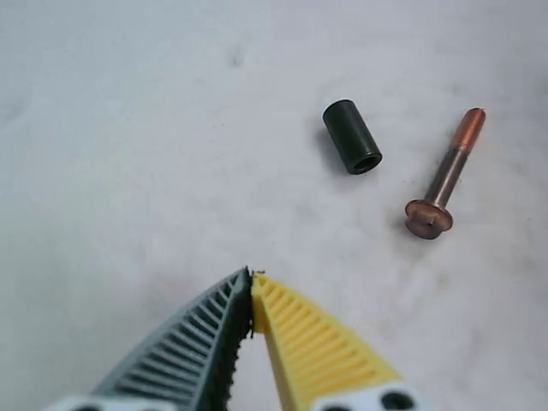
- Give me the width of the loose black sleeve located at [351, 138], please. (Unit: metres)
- 0.018 m
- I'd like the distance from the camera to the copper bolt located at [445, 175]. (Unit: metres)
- 0.178 m
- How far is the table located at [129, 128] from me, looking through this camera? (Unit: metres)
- 0.228 m
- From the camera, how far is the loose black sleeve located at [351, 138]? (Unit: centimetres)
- 18.7 cm
